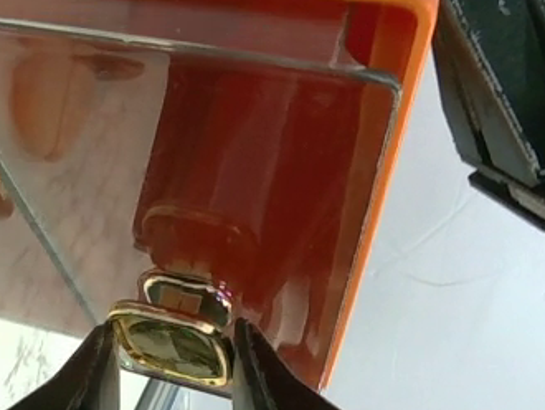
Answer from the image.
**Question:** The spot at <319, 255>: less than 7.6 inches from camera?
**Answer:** Yes

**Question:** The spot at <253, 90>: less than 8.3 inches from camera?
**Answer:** Yes

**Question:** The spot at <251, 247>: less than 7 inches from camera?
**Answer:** Yes

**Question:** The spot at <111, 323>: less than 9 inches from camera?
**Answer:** Yes

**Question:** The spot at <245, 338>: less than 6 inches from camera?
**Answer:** Yes

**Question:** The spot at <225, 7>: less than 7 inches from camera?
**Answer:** Yes

